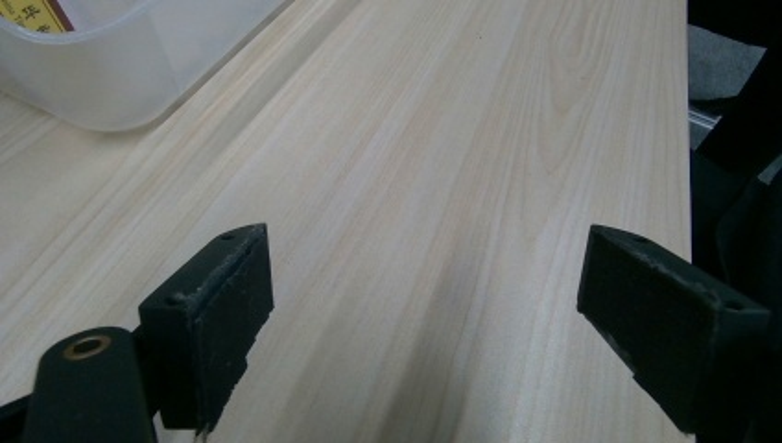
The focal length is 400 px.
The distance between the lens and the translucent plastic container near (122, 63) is 13.1 cm.
